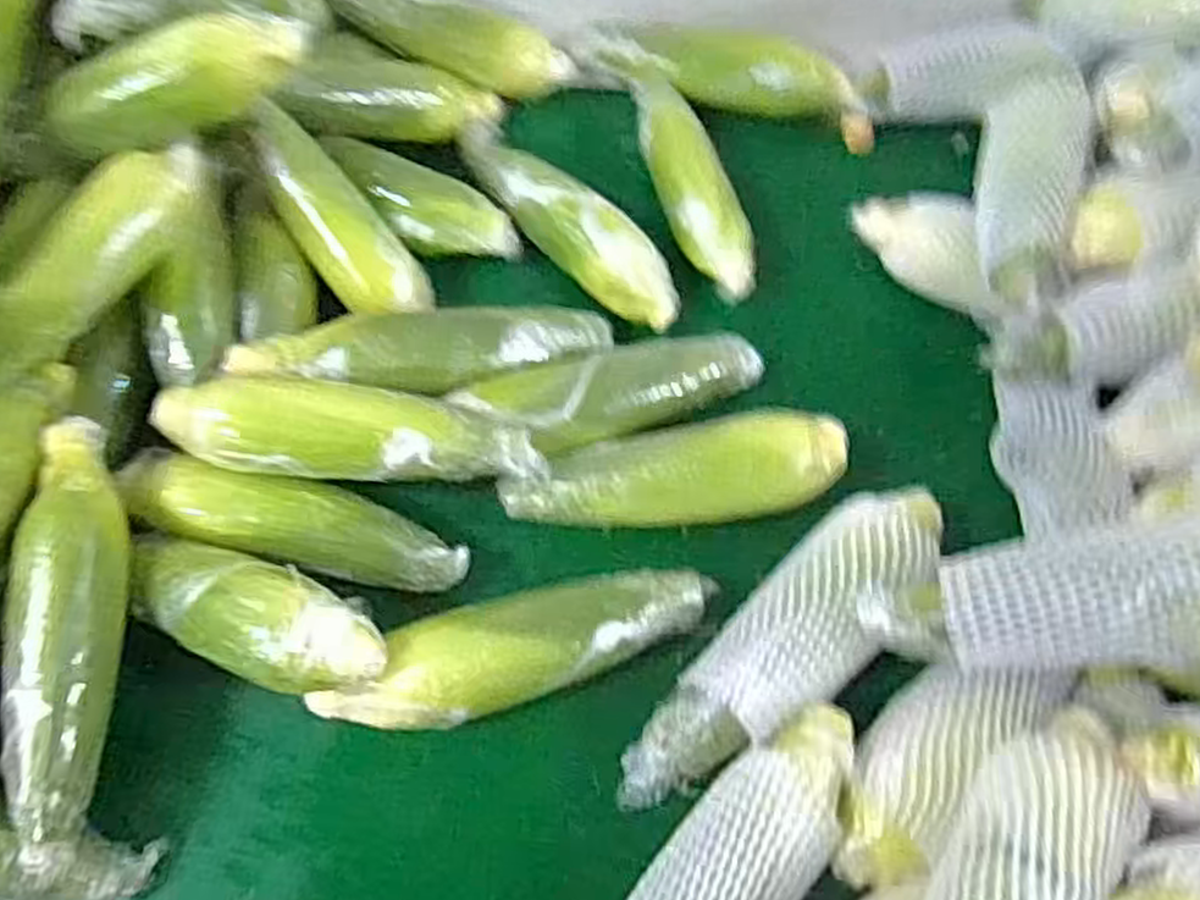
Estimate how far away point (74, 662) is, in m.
0.531
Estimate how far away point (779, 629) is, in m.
0.561
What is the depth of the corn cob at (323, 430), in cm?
60.3
